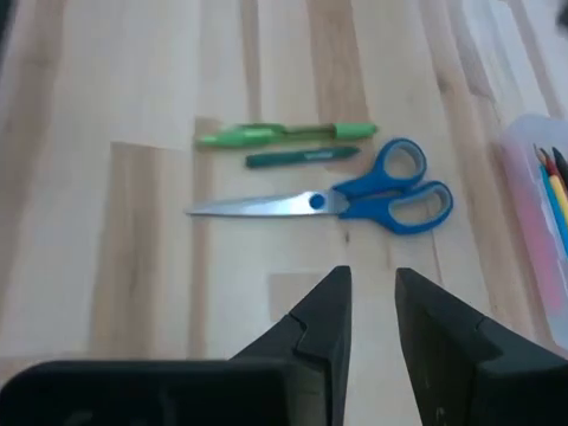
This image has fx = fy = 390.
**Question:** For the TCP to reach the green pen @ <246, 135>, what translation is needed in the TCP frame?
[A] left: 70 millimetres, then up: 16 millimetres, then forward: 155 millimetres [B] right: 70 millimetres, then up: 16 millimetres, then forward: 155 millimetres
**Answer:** A

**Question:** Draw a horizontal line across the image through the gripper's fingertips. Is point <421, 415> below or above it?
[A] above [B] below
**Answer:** B

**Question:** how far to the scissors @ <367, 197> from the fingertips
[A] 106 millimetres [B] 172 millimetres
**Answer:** B

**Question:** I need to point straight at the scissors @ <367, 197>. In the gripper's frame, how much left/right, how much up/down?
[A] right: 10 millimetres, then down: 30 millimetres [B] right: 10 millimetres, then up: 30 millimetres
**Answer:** A

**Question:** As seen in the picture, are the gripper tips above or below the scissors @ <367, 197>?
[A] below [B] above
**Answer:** A

